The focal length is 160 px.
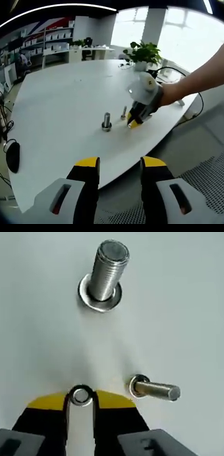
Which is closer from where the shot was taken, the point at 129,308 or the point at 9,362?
the point at 9,362

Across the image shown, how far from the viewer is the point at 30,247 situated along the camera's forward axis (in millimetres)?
143

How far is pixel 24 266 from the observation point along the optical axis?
138 millimetres

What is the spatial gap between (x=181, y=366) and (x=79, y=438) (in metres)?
0.121

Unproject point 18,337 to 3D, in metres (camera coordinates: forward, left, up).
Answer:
(0.129, 0.082, 0.004)

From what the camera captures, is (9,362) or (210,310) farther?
(210,310)

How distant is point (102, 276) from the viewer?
10.0cm

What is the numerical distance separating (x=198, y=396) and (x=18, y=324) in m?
0.205

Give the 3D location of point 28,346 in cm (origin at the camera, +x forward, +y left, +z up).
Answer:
(13.0, 7.2, -0.4)

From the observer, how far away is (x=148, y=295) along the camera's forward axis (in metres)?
0.166

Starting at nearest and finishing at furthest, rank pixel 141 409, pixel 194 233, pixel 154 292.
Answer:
pixel 141 409 < pixel 154 292 < pixel 194 233

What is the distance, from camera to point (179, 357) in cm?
16.5

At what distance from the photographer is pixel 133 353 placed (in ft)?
0.501

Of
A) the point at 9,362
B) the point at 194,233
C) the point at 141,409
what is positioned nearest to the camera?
the point at 9,362

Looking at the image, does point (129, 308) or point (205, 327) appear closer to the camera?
point (129, 308)

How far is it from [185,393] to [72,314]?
0.144m

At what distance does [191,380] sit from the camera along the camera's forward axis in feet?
0.542

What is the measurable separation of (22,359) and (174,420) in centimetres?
16.3

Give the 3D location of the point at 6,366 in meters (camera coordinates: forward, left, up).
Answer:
(0.123, 0.091, -0.023)

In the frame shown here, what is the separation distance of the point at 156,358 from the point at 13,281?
0.162m

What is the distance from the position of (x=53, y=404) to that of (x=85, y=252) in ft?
0.498

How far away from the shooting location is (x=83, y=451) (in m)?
0.129

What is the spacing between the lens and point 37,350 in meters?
0.132
